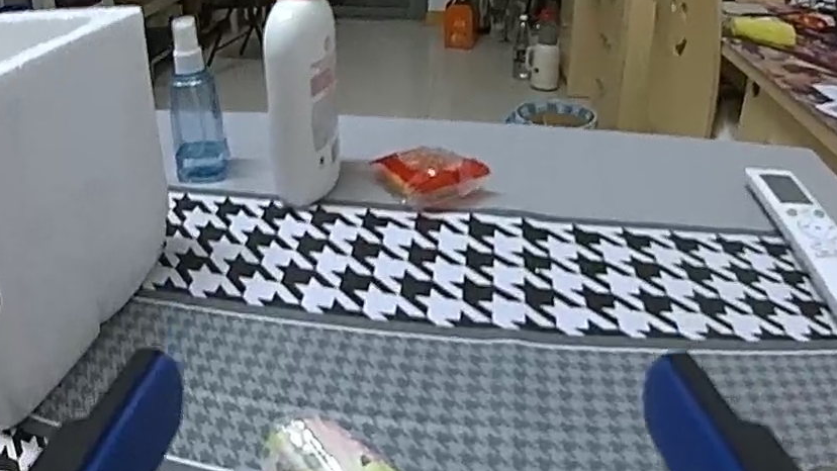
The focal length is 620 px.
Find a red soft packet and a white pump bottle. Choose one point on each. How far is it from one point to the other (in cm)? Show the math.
Red soft packet: at (431, 173), depth: about 41.7 cm
White pump bottle: at (300, 94), depth: about 38.4 cm
Gap in the image plane: about 9.6 cm
Depth gap = 41.7 - 38.4 = 3.3 cm
Straight-line distance = sqrt(gap in the image plane^2 + depth gap^2) = sqrt(9.6^2 + 3.3^2) = 10.2 cm
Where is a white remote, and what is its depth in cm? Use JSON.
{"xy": [819, 228], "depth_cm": 35.9}
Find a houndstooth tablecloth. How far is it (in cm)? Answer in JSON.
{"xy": [513, 286], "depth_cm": 34.4}
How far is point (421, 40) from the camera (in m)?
3.393
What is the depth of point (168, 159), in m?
0.489
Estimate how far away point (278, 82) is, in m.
0.376
